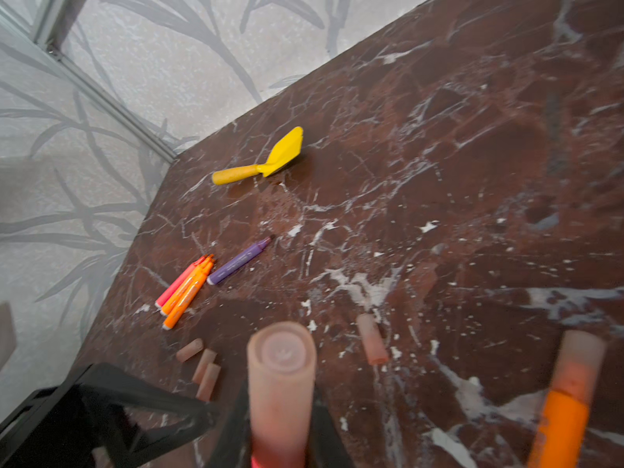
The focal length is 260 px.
### Which of the orange pen at (195, 286) or the glossy yellow toy shovel would a wiper moving downward from the image's top border reach sooner?
The glossy yellow toy shovel

### Suppose the image is mirrored top-to-bottom; is the purple pen at (244, 257) then positioned higher in it than the glossy yellow toy shovel?
Yes

### Want the orange pen at (195, 286) closer to the image centre? Push it from which side, right or left?
Left

